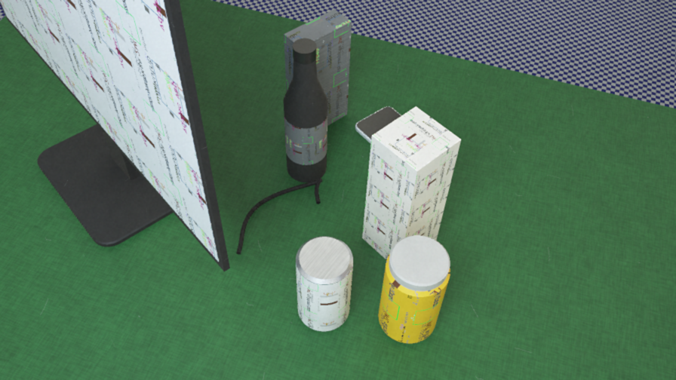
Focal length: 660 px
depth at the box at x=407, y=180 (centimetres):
75.4
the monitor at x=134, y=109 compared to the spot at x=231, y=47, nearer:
monitor at x=134, y=109
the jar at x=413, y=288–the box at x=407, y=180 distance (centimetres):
12.2
